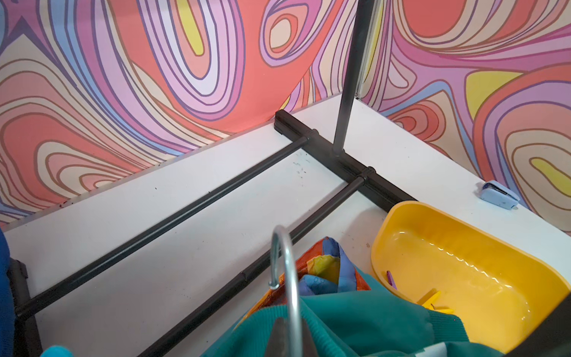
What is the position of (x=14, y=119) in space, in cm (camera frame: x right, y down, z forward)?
(-42.9, -8.6, 41.0)

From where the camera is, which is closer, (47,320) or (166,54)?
(47,320)

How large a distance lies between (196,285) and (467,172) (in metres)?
0.583

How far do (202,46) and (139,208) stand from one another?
0.323 m

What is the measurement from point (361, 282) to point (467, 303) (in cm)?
21.8

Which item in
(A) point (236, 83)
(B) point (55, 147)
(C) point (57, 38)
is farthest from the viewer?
(A) point (236, 83)

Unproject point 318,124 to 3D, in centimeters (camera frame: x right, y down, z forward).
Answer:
(8.8, -13.3, 67.8)

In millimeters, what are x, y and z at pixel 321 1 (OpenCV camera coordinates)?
(85, -387, 615)

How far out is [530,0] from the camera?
0.437 m

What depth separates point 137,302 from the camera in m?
0.365

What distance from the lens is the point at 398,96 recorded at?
28.31 inches

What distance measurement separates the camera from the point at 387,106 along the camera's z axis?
2.497ft

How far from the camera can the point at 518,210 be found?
1.588 feet

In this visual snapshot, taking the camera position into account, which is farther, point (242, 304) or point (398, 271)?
point (398, 271)

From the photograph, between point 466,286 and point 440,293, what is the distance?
4.8 cm

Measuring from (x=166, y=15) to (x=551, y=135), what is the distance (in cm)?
72.7

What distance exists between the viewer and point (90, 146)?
493 mm

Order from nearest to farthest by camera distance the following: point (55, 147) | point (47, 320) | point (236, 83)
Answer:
point (47, 320) → point (55, 147) → point (236, 83)

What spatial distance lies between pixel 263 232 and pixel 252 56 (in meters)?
0.378

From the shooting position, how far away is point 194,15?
485 millimetres

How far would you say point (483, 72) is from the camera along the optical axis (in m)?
0.528

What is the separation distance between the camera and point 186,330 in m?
0.322

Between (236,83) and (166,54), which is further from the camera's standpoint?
(236,83)
